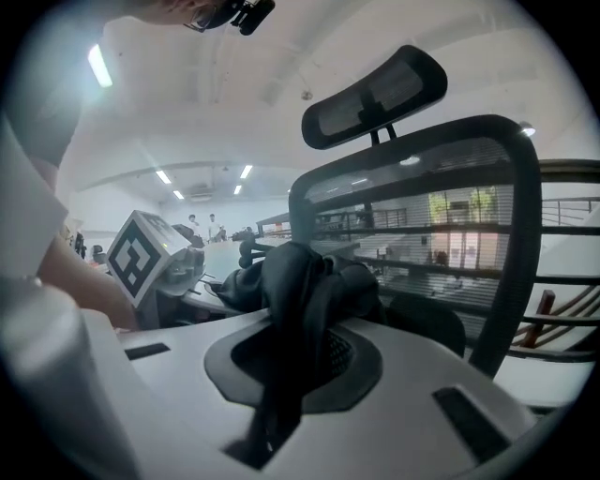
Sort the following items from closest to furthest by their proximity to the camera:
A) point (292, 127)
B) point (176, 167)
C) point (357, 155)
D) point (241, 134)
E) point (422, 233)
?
point (422, 233), point (357, 155), point (176, 167), point (241, 134), point (292, 127)

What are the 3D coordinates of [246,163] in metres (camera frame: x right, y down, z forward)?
(-1.028, -1.375, 2.372)

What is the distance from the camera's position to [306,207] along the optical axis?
0.41 metres

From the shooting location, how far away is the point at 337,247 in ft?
1.11

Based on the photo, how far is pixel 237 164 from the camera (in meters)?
2.32

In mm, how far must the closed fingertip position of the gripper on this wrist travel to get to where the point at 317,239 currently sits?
286

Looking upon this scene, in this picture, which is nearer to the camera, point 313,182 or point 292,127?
point 313,182

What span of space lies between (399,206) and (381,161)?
0.10m

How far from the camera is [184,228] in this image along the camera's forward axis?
1.65 m

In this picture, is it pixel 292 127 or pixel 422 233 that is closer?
pixel 422 233

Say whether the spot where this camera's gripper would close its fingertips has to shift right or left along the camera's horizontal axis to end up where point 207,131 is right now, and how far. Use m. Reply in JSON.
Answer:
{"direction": "left", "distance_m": 1.632}

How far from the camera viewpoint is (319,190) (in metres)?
0.38

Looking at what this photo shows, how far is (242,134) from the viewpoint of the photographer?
7.319 feet

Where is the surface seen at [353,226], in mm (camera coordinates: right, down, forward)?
(118, -24, 306)

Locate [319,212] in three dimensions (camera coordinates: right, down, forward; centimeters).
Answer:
(4.9, -6.8, 37.8)

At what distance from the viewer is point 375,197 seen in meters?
0.26

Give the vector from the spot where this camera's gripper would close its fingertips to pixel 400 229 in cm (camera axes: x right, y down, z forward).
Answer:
(19.0, -6.8, 12.2)

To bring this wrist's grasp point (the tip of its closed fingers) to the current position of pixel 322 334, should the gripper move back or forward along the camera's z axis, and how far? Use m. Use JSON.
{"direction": "back", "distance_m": 0.027}

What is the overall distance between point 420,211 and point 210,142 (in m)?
2.95

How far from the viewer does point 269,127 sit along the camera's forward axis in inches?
98.61

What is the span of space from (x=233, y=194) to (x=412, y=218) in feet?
19.32

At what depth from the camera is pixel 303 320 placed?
0.298ft

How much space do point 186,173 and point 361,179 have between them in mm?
5319

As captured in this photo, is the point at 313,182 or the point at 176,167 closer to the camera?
the point at 313,182

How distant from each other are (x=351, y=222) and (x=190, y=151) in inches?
110.43

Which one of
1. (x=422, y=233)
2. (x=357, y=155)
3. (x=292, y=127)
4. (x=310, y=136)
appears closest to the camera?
(x=422, y=233)

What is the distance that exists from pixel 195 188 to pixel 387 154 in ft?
19.30
